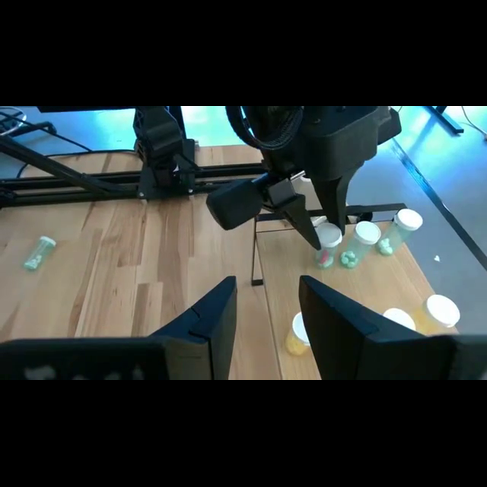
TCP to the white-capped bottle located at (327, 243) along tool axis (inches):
6.1
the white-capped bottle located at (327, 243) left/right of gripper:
right
